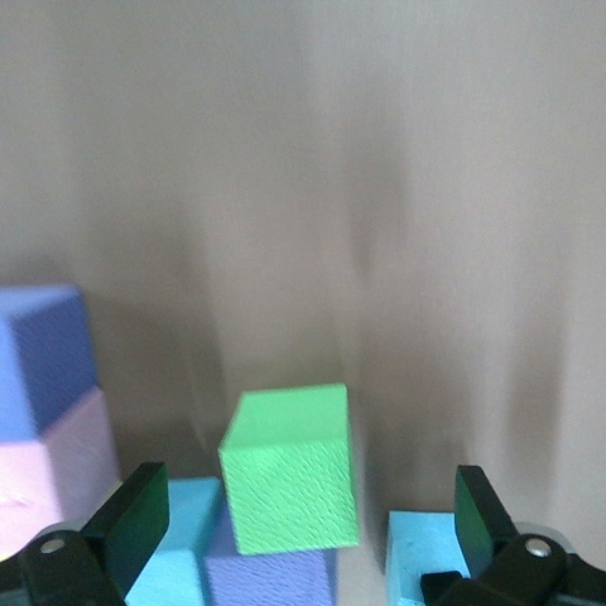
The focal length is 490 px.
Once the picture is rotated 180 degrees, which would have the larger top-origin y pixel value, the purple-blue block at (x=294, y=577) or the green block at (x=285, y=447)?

the green block

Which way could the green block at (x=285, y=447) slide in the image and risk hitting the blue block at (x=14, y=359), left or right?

left

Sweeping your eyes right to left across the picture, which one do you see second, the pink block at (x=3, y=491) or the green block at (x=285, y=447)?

the pink block

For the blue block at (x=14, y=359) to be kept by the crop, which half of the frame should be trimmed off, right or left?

right

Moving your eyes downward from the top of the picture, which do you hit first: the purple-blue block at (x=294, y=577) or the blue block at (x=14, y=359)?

the blue block

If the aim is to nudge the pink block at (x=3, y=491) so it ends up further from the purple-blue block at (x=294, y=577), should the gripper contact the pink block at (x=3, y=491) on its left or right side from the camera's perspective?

right

